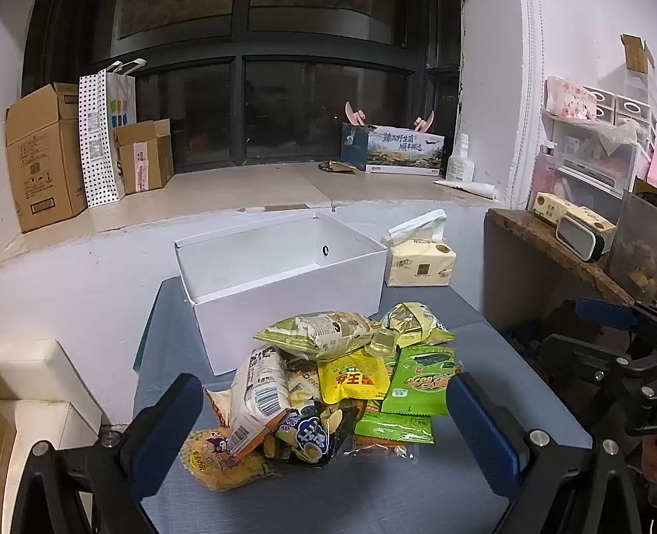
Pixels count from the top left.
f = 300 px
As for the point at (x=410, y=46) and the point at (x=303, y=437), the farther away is the point at (x=410, y=46).
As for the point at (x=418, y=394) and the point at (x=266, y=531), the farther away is the point at (x=418, y=394).
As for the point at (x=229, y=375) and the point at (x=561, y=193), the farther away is the point at (x=561, y=193).
